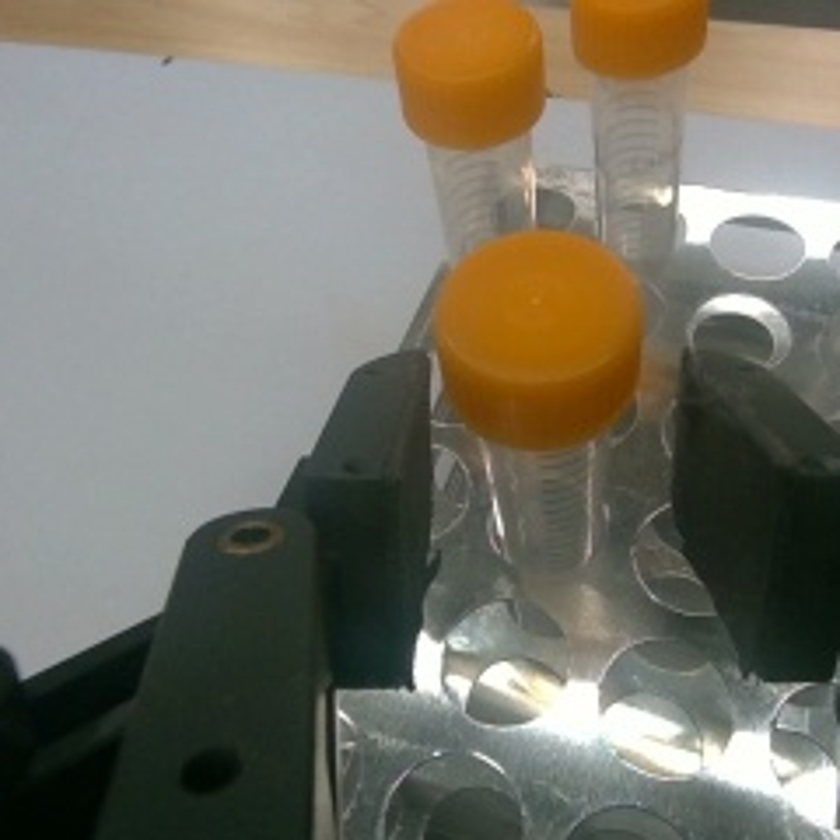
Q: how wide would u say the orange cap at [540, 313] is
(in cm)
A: Approximately 2 cm.
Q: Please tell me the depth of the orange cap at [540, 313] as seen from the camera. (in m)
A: Approximately 0.07 m.
